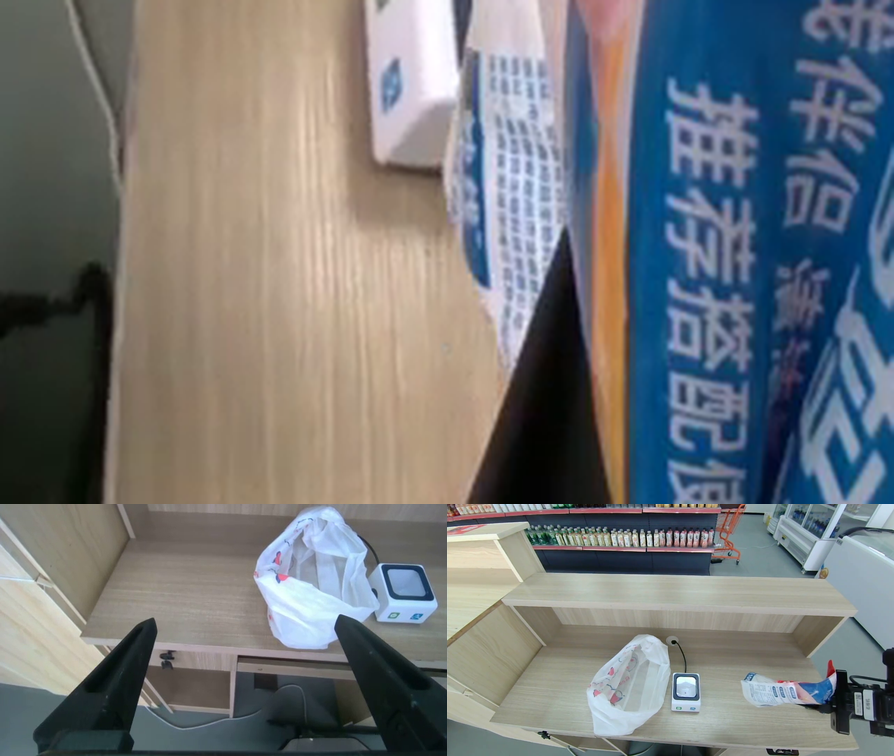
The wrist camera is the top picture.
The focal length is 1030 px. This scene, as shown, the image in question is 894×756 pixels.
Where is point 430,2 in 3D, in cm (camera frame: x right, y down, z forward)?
(-0.5, -9.1, 38.3)

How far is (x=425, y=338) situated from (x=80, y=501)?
28.42 inches

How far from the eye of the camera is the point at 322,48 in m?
0.419

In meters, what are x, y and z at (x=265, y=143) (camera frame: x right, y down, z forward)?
(-0.064, -0.039, 0.394)

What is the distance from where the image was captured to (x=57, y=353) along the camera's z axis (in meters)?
1.045

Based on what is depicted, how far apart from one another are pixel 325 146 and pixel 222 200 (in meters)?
0.046

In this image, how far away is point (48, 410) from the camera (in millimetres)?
1023

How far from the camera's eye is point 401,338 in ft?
1.249

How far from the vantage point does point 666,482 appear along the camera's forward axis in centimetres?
6.4

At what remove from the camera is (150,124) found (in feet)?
1.253

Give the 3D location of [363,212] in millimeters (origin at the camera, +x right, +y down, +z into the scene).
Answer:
(-29, -15, 396)

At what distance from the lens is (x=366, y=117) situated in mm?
413

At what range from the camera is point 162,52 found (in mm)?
394

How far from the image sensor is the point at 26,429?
1.012 m

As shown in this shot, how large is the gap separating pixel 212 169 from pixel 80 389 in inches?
28.35
